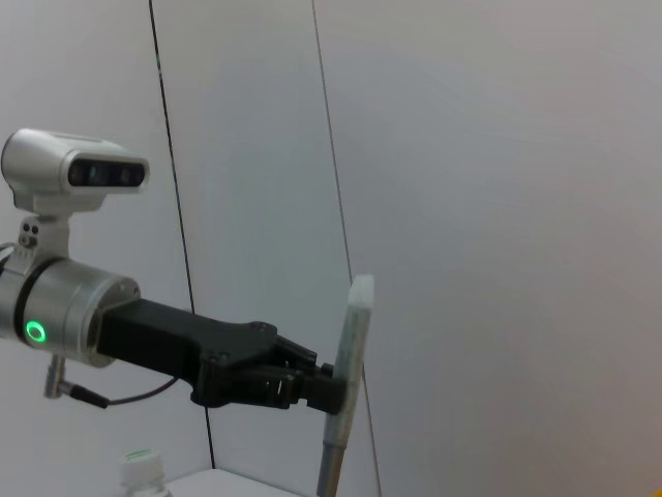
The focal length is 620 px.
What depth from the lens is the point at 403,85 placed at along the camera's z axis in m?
0.642

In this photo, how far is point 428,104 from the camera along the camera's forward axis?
0.620 m

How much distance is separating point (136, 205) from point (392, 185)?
19.61 inches

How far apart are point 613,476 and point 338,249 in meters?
0.369

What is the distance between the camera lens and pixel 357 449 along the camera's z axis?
0.751 metres

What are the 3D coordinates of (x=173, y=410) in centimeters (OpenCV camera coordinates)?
(-26.1, 25.5, 100.0)

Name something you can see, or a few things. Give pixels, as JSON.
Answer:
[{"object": "tube", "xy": [351, 374]}]

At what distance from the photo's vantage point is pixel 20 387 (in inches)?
34.31

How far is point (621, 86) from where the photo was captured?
48.2 cm

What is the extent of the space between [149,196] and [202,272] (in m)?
0.149

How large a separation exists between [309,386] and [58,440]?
65.8 cm

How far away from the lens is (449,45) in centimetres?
59.5

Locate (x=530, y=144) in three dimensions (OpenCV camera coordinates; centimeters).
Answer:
(16.5, -9.1, 54.2)

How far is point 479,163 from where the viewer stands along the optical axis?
0.581m

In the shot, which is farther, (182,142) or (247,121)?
(182,142)

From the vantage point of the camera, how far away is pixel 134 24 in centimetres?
101.8

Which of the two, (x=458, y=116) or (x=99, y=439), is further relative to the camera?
(x=99, y=439)

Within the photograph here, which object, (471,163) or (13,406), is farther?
(13,406)
